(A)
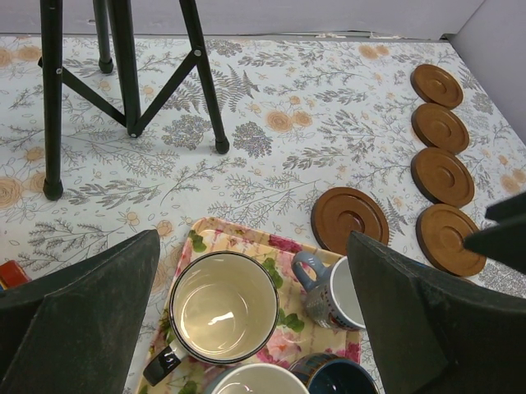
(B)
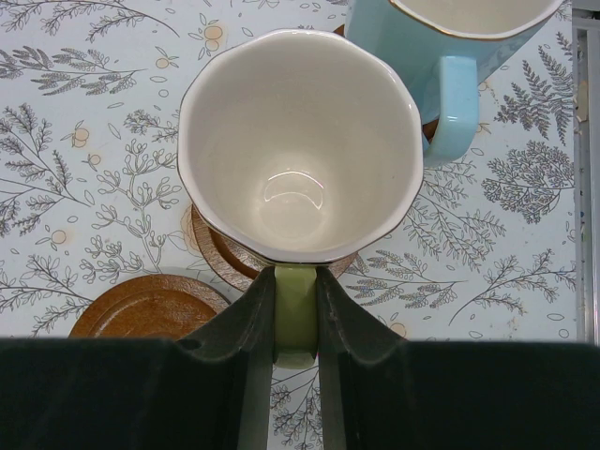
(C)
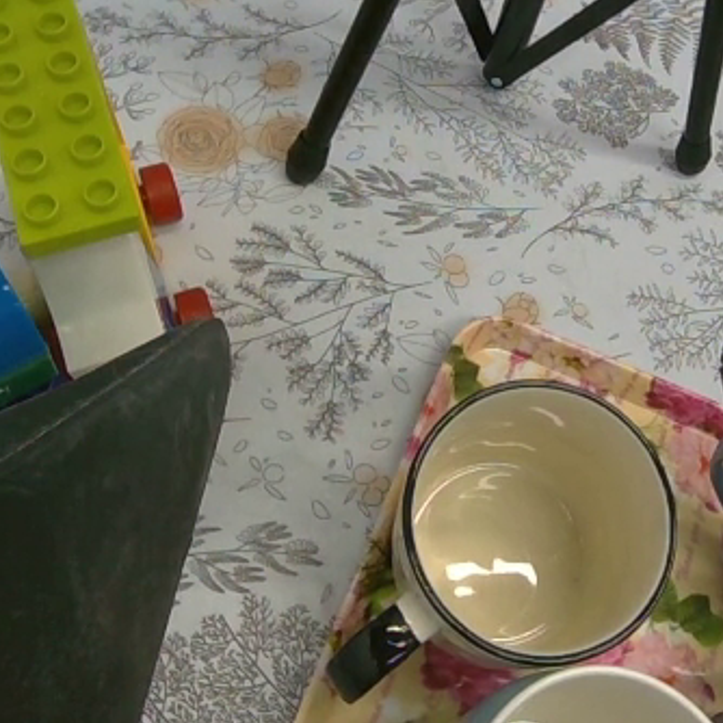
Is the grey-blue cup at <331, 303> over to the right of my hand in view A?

Yes

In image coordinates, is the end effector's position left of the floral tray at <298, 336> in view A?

Yes

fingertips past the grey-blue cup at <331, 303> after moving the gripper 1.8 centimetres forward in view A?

No

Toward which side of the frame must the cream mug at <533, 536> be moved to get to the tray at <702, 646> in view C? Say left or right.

right

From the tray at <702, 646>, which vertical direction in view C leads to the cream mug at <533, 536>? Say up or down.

up

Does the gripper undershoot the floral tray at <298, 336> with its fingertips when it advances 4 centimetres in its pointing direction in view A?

No

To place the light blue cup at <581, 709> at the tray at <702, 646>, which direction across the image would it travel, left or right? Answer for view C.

right

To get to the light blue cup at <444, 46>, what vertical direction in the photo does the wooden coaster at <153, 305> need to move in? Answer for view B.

up

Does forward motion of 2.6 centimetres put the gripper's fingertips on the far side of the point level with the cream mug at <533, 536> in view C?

No

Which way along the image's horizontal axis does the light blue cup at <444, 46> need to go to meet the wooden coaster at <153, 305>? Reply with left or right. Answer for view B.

left

